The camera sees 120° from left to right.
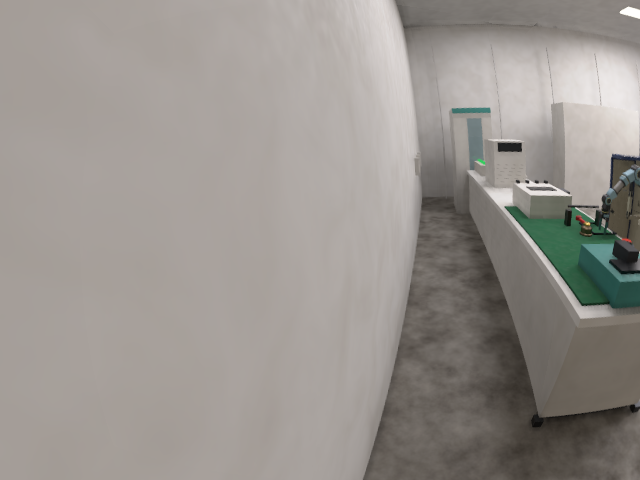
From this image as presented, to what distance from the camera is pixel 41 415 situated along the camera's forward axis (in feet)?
0.444

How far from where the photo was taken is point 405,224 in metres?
2.673

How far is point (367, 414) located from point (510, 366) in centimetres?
130.7

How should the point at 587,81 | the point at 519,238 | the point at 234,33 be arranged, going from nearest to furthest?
the point at 234,33
the point at 519,238
the point at 587,81

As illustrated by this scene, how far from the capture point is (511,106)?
5743 millimetres

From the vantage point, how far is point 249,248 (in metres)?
0.428

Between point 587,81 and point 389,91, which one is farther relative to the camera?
point 587,81

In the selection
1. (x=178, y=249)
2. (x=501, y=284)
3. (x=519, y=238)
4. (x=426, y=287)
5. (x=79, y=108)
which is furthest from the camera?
(x=426, y=287)

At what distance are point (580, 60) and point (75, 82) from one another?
8.961m

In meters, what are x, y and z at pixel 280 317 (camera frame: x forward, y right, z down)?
(0.511, -0.068, 0.133)

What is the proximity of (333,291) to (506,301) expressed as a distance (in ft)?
8.529

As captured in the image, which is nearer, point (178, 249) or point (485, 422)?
point (178, 249)

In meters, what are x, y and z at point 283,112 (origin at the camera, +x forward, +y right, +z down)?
(0.519, -0.066, -0.232)

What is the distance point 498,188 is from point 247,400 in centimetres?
402.6

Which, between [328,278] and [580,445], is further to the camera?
[580,445]

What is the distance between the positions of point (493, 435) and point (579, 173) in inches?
239.43

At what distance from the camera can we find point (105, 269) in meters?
0.215

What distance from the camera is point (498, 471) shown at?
1.090 m

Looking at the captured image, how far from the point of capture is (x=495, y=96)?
5809 mm

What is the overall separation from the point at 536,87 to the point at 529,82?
211 millimetres

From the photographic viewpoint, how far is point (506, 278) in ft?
8.352

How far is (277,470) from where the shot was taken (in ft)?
1.543

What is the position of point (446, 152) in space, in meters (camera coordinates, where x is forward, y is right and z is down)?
(6.718, 3.048, -2.108)
